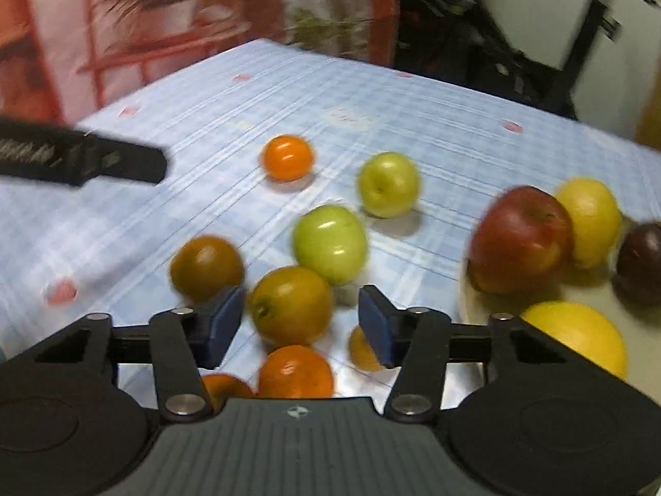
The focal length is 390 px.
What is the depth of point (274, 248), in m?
0.255
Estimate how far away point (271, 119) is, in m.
0.401
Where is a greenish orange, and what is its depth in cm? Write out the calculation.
Location: (289, 304)
Edges: (258, 333), (325, 280)
Size in the image = sqrt((325 - 258)**2 + (333 - 280)**2) = 85 px
True size ~ 4.1 cm
Depth = focal length * true size / size in the image = 390 * 4.1 / 85 = 18.8 cm
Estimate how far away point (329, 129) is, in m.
0.378
